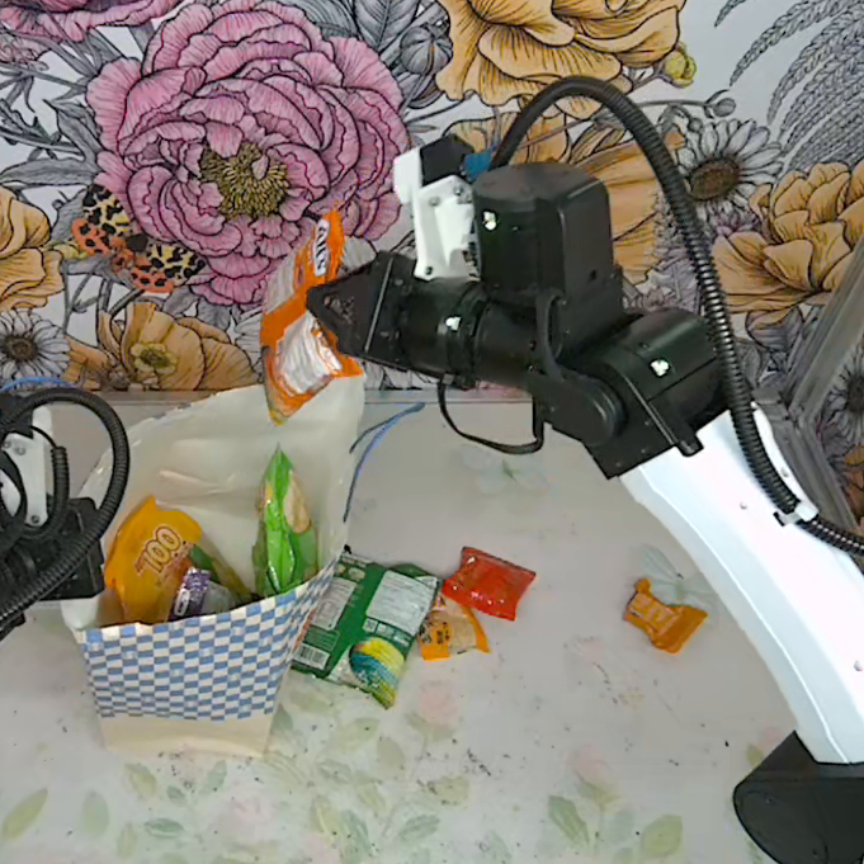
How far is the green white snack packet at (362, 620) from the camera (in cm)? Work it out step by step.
Endpoints: (337, 679), (388, 562)
Real size: about 13.4 cm
Size in the image = sqrt((388 - 337)^2 + (679 - 562)^2) = 128 px
Focal length: about 960 px
Distance = focal length * real size / size in the image = 960 * 13.4 / 128 = 100.5 cm
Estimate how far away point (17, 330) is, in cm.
118.8
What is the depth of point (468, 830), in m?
0.891
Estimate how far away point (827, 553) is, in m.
0.476
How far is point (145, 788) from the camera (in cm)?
90.7
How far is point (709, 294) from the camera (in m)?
0.443
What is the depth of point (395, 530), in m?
1.092
